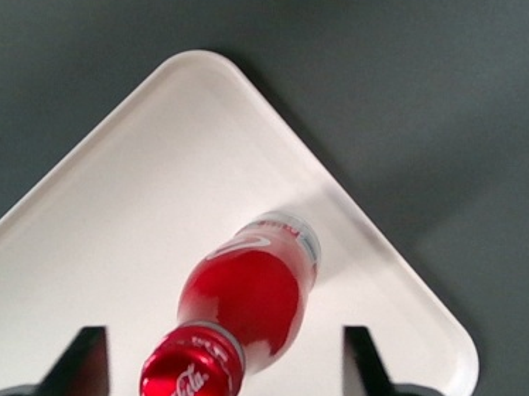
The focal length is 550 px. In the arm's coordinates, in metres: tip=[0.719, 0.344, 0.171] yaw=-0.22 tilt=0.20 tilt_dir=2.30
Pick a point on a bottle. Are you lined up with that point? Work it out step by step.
Bottle: pixel (241, 307)
Where the gripper would land: (222, 341)
Error right in the image ≈ -0.002 m
Error up in the image ≈ 0.001 m
Image right, in the arm's axes = (cos(yaw), sin(yaw)) = (cos(-0.22), sin(-0.22)) = (0.976, -0.218)
Image up, in the arm's axes = (-sin(yaw), cos(yaw)) = (0.218, 0.976)
Move = error right × image right + error up × image up = -0.002 × (0.976, -0.218) + 0.001 × (0.218, 0.976) = (-0.002, 0.001) m
Target = tip + move = (0.719, 0.344) + (-0.002, 0.001) = (0.717, 0.345) m
Distance to move = √((-0.002)² + 0.001²) = 0.002 m
Lined up (within 0.02 m)? 0.002 < 0.02, so yes
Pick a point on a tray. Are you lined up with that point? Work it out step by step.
Tray: pixel (194, 156)
Where the gripper would land: (222, 341)
Error right in the image ≈ -0.056 m
Error up in the image ≈ 0.055 m
Image right, in the arm's axes = (cos(yaw), sin(yaw)) = (cos(-0.22), sin(-0.22)) = (0.976, -0.218)
Image up, in the arm's axes = (-sin(yaw), cos(yaw)) = (0.218, 0.976)
Move = error right × image right + error up × image up = -0.056 × (0.976, -0.218) + 0.055 × (0.218, 0.976) = (-0.043, 0.066) m
Target = tip + move = (0.719, 0.344) + (-0.043, 0.066) = (0.676, 0.410) m
Distance to move = √((-0.043)² + 0.066²) = 0.079 m
Lined up (within 0.02 m)? 0.079 ≥ 0.02, so no
